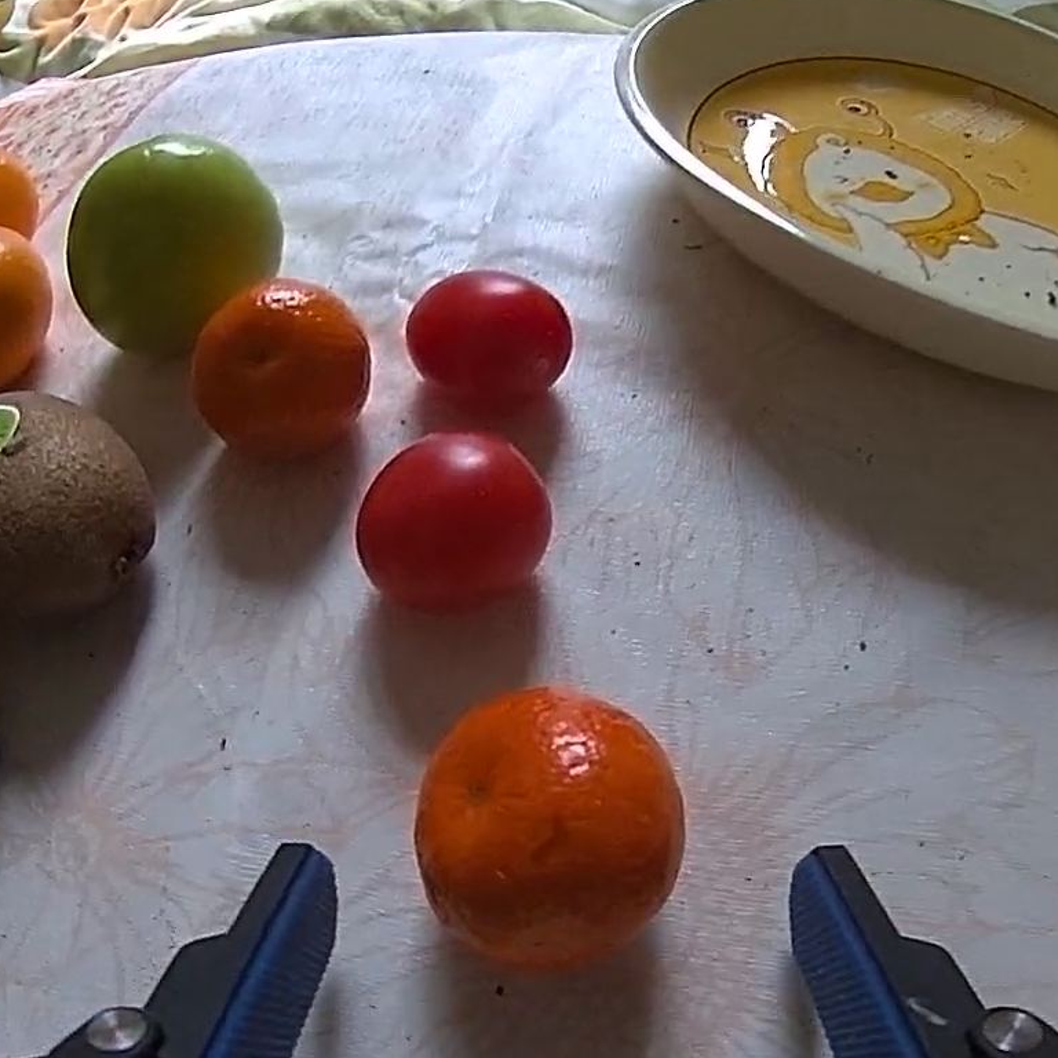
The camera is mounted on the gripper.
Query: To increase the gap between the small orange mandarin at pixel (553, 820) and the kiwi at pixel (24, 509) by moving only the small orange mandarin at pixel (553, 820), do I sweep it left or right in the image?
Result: Right.
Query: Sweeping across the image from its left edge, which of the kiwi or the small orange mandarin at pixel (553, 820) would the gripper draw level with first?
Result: The kiwi.
